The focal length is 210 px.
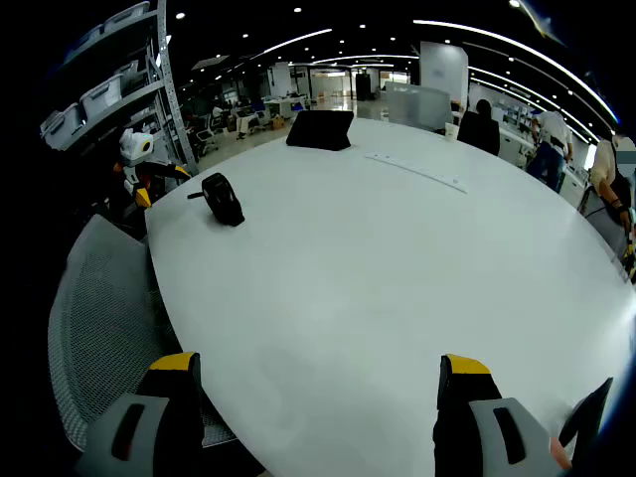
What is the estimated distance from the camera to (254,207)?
38.3cm

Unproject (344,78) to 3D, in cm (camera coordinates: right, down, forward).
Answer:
(64.7, -475.6, 425.4)

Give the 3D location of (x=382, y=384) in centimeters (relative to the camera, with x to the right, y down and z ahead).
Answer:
(5.8, 12.4, 16.4)

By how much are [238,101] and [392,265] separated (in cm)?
614.9

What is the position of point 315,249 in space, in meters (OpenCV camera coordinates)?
(-0.007, -0.003, 0.291)

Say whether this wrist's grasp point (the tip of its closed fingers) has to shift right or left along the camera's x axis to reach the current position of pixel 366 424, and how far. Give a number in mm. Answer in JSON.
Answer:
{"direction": "right", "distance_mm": 37}

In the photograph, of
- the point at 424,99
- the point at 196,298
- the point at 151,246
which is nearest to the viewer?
the point at 196,298

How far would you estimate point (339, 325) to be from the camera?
21.2cm

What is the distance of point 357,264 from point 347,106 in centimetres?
528.2

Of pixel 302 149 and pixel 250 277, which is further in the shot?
pixel 302 149

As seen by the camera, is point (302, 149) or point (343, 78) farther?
point (343, 78)

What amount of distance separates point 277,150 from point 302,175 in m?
0.230

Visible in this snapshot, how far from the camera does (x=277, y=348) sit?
199 mm

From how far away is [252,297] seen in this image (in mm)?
245

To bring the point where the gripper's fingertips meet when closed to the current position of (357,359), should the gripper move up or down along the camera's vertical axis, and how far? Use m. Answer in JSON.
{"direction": "down", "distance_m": 0.042}

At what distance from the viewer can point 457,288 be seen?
0.227m

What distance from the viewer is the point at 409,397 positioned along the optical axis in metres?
0.150

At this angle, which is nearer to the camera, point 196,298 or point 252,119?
point 196,298

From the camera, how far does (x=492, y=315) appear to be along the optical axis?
19.2cm

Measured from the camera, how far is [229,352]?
0.195 metres

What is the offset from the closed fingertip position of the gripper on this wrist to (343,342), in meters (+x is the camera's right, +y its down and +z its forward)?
(0.019, 0.029, 0.073)

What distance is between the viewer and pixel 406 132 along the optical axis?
2.364 feet

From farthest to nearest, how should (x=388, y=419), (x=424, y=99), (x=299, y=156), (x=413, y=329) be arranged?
(x=424, y=99) > (x=299, y=156) > (x=413, y=329) > (x=388, y=419)

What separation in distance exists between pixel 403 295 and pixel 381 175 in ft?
1.012

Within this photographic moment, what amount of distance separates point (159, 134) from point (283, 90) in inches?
209.25

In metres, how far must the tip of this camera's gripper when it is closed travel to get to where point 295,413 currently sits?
0.093

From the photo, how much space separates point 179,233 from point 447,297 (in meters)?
0.476
